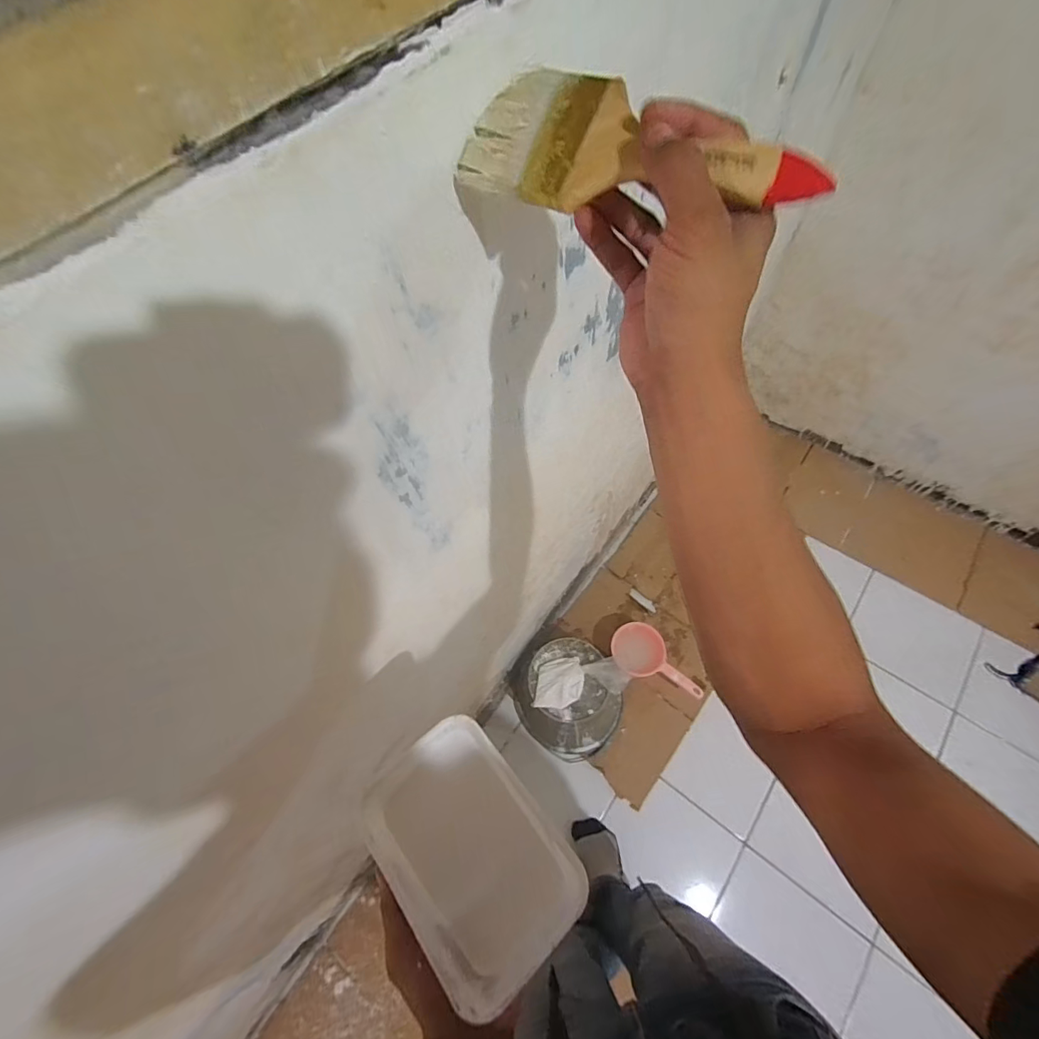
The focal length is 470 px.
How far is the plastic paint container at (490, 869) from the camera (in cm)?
37.3
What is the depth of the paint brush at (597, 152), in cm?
23.7
